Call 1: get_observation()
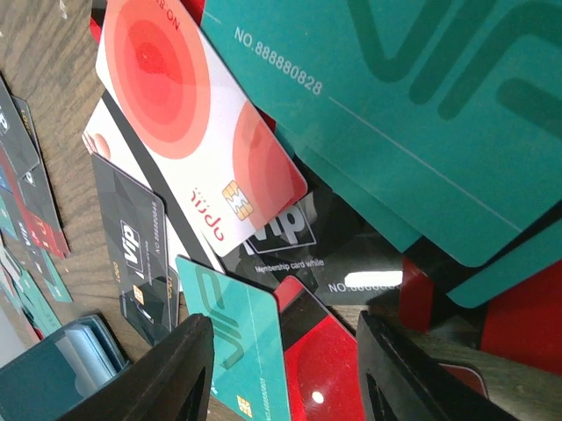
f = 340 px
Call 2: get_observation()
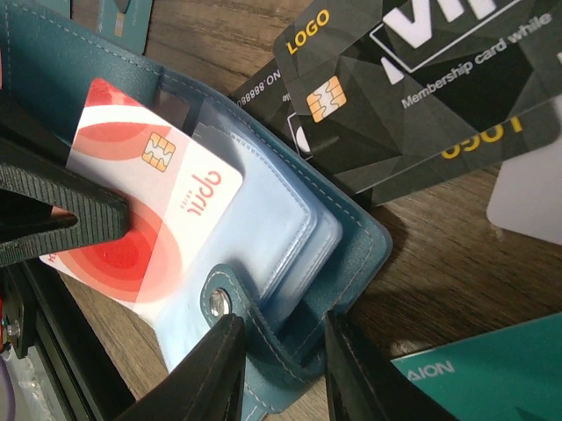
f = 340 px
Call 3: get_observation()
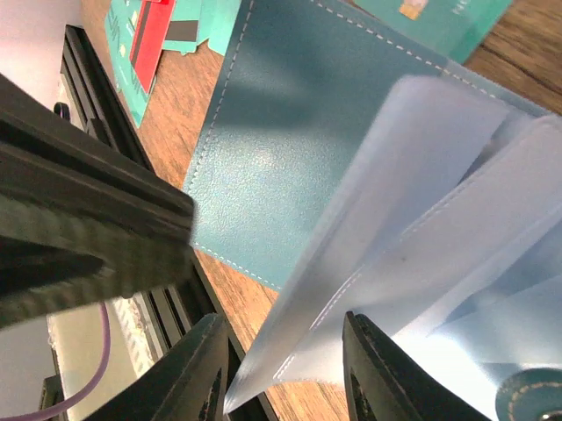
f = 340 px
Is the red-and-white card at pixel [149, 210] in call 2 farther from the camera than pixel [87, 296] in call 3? yep
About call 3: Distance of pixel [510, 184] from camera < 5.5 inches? yep
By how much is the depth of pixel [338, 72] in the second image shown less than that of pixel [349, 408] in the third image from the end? 0.9 inches
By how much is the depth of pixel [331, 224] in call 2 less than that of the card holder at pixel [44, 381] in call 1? 7.2 inches
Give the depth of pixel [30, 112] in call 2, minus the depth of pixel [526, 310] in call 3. 1.8 inches
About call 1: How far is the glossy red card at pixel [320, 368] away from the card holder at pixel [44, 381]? roughly 10.4 inches
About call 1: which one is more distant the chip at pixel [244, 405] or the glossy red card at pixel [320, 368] the chip
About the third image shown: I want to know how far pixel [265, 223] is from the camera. roughly 5.0 inches
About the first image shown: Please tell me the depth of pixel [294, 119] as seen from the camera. roughly 3.2 inches
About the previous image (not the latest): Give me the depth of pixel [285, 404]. roughly 3.7 inches
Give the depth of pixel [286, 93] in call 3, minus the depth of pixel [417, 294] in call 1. 0.9 inches
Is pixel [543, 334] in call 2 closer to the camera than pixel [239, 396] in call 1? yep
